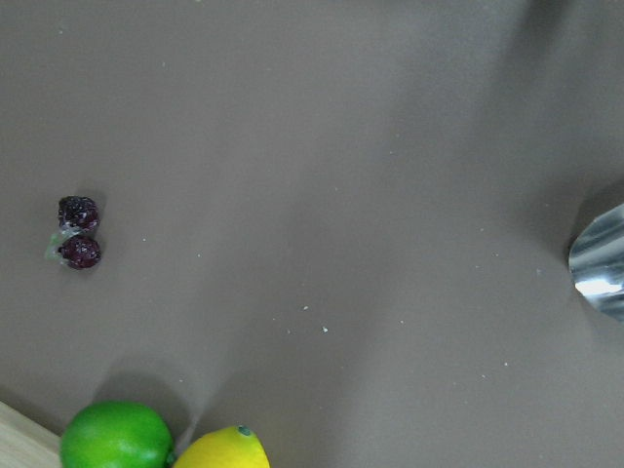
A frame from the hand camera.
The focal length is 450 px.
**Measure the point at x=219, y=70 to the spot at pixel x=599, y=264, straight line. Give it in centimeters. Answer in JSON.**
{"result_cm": 28.0}

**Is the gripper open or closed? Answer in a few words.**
Can't tell; no clear gripper visible.

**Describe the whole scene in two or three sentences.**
A mostly bare grey-brown surface is seen from above, with a few pale specks on it. Two small dark purple, berry-like items sit on the left, and a green and a yellow fruit-like object are at the bottom beside a pale wooden edge. A shiny silver metal object is partly visible at the right edge.

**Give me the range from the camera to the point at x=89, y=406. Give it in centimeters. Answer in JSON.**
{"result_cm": 29.5}

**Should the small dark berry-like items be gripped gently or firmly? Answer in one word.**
Gently

